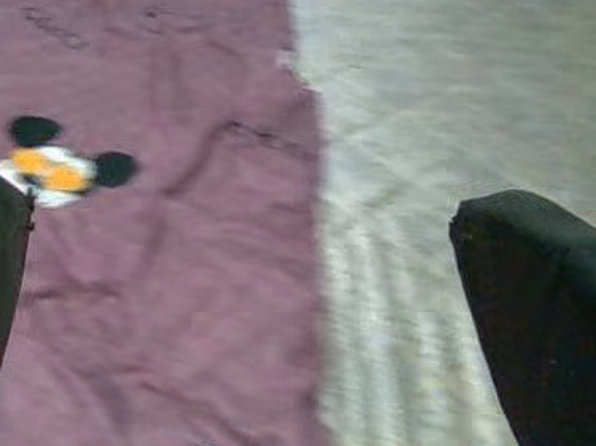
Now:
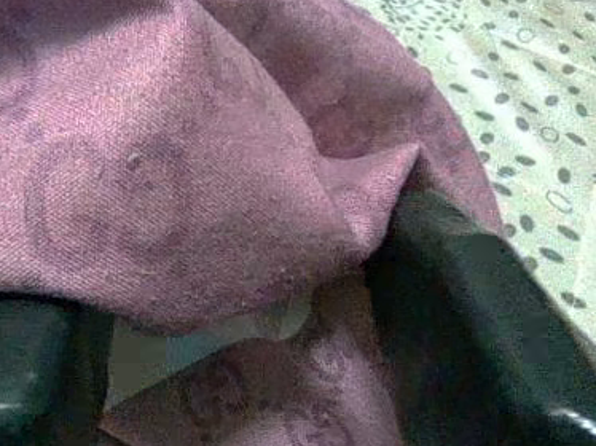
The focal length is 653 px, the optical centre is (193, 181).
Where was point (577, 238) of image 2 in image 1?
out of view
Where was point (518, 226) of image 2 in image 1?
out of view
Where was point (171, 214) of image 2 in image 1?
out of view
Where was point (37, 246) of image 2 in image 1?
out of view
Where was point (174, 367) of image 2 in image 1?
out of view
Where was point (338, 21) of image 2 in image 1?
out of view
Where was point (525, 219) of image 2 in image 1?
out of view
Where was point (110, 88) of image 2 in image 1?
out of view
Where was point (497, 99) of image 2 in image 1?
out of view
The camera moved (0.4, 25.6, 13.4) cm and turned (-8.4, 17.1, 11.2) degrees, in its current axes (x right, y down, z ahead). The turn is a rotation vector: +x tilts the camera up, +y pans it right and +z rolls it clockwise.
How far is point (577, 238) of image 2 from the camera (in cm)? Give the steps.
Match in image 1: out of view, so can't triangulate
Depth by eye ≈ 23.1 cm
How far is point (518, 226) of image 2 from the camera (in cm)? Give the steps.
Match in image 1: out of view, so can't triangulate
Depth by eye ≈ 23.0 cm
